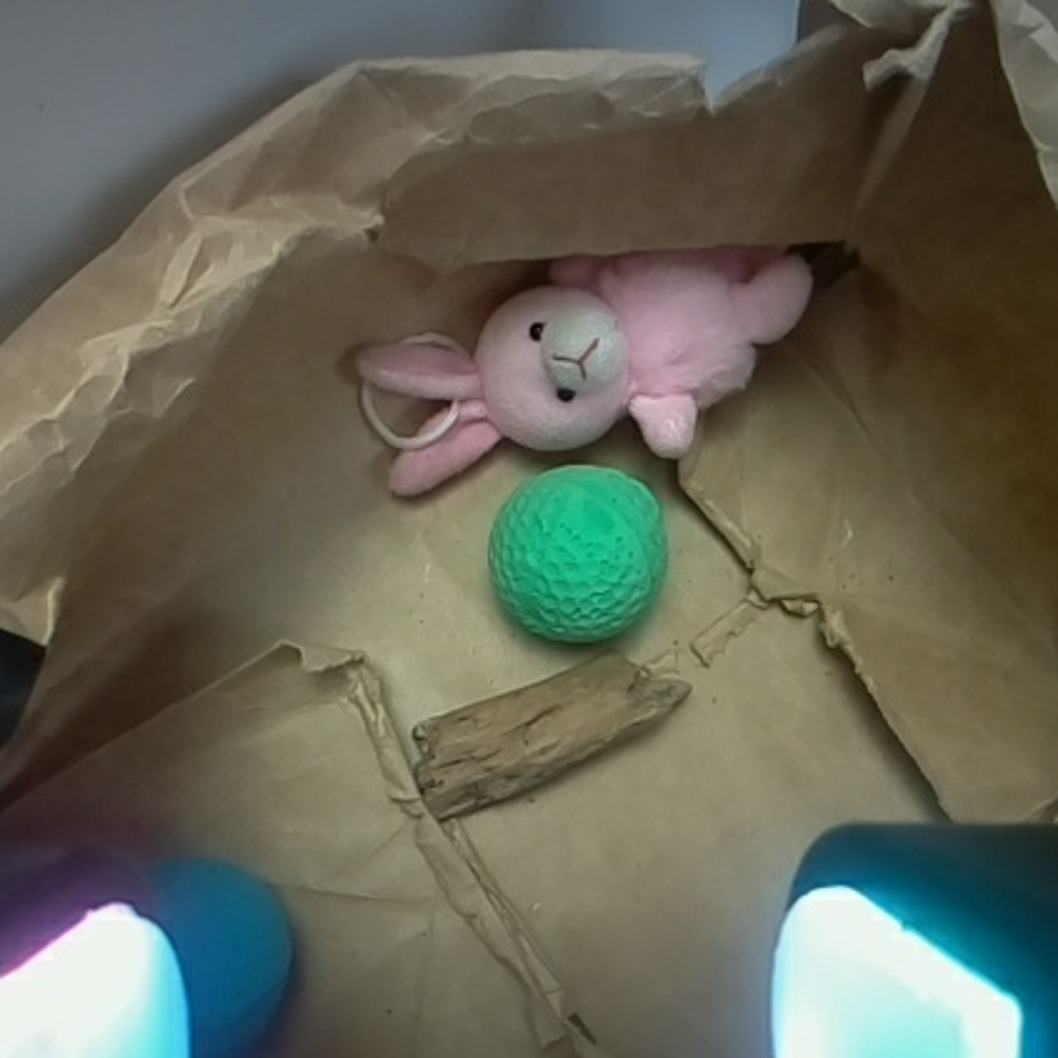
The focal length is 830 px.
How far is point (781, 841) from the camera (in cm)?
19.4
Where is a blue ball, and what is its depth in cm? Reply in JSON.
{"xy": [223, 919], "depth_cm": 15.8}
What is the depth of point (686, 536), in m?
0.21
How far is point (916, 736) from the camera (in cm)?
19.3
